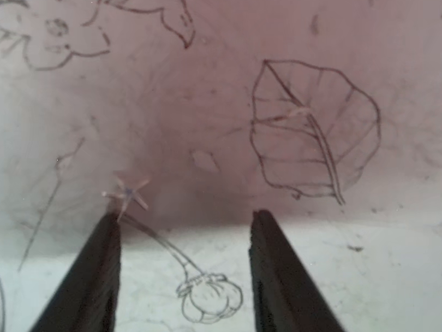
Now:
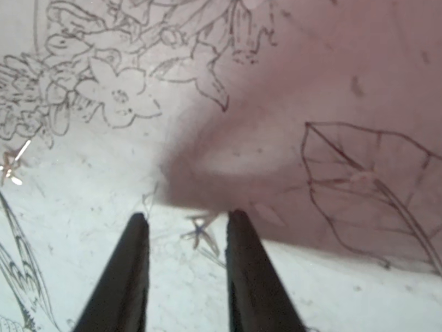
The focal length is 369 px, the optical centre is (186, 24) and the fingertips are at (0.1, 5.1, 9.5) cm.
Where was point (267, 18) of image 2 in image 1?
out of view
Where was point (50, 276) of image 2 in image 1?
out of view
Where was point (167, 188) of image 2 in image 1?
[95, 144]
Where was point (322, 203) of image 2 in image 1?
[258, 143]
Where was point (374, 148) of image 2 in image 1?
[314, 84]
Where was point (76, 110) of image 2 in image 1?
out of view
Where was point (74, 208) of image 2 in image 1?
out of view
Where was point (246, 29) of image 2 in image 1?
out of view
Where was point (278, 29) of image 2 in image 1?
out of view
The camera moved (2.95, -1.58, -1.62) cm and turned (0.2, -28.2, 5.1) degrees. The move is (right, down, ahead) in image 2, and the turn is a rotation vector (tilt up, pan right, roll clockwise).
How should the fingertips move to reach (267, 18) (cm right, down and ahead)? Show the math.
Same point in image 1: out of view, so can't triangulate
Estimated depth ≈ 7.6 cm
Right of the camera = (x - centre x) · depth / focal length = (267 - 186) · 7.6 / 369 = 1.7 cm
Down from the camera = (y - centre y) · depth / focal length = (18 - 24) · 7.6 / 369 = -0.1 cm
From the fingertips = (right, down, depth) - fingertips = (1.7, -0.1, 7.6) - (0.1, 5.1, 9.5) = (1.6, -5.2, -1.9) cm
Between the fingers? no
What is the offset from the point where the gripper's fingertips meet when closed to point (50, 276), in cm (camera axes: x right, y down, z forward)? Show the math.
Same point in image 1: out of view, so can't triangulate
Estimated depth ≈ 13.7 cm
Right of the camera ≈ -5.1 cm
Down from the camera ≈ 8.7 cm
From the fingertips = (right, down, depth) - fingertips = (-5.1, 8.7, 13.7) - (0.1, 5.1, 9.5) = (-5.2, 3.6, 4.2) cm
Between the fingers? no
